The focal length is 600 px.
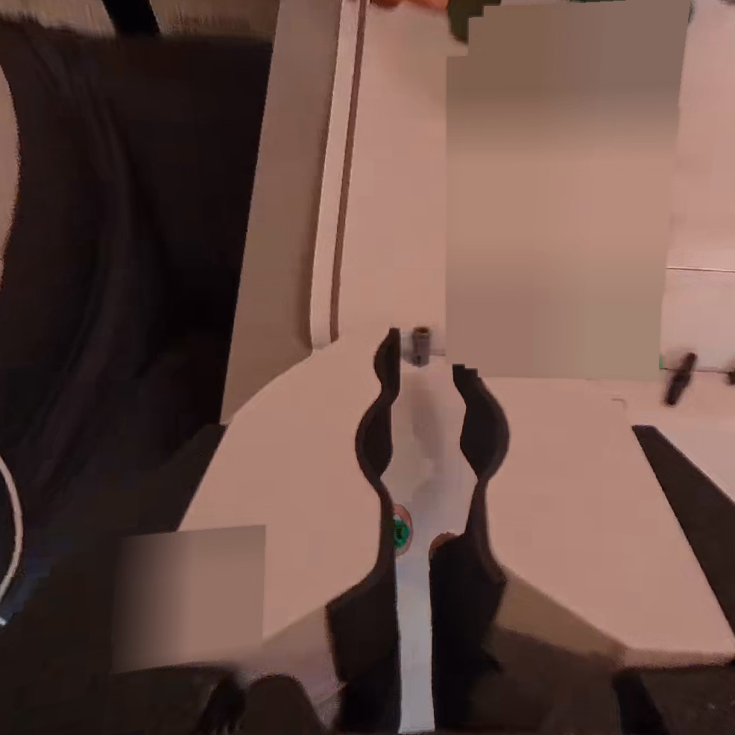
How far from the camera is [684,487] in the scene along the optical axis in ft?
0.257

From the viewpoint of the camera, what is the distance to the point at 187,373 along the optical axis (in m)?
0.323

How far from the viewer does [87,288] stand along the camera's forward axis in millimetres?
293

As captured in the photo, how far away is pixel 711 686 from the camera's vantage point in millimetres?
56

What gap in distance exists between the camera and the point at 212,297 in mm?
340

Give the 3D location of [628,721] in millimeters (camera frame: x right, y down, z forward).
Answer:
(27, 37, 59)

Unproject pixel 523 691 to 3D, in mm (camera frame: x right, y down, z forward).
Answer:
(40, 82, 147)

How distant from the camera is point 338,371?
10.7 centimetres

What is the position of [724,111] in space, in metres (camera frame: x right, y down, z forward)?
(0.108, -0.077, 0.170)

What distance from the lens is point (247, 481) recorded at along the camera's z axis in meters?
0.086

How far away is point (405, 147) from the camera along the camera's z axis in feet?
0.590

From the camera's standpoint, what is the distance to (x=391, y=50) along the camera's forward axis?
18.7 cm
